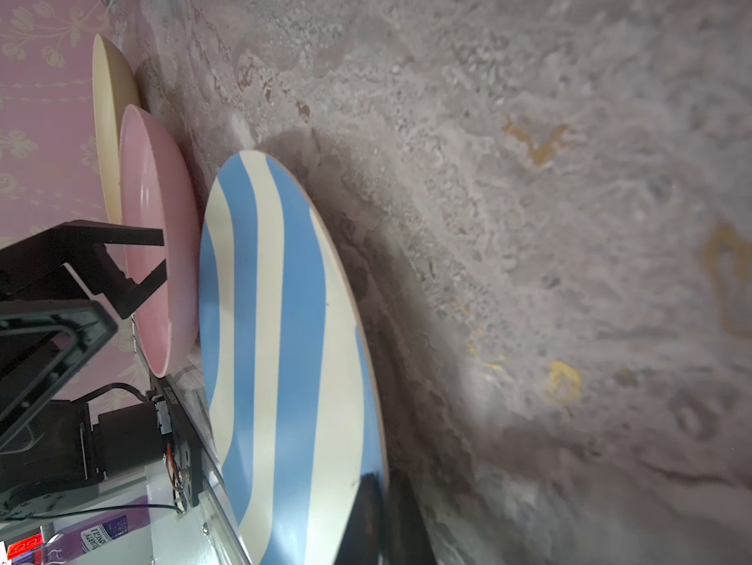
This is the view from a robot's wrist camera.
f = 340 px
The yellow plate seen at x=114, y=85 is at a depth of 31.5 centimetres.
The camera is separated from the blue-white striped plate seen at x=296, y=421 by 14.8 centimetres.
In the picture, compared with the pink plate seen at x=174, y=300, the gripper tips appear lower.
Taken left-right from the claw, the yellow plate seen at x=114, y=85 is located 25.0 centimetres to the left.
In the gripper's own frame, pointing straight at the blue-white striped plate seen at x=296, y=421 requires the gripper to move down.
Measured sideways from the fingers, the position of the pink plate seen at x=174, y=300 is 13.2 centimetres to the left.
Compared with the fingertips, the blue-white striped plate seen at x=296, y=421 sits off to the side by 3.7 centimetres to the left.
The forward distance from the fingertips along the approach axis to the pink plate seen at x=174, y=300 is 13.0 centimetres.
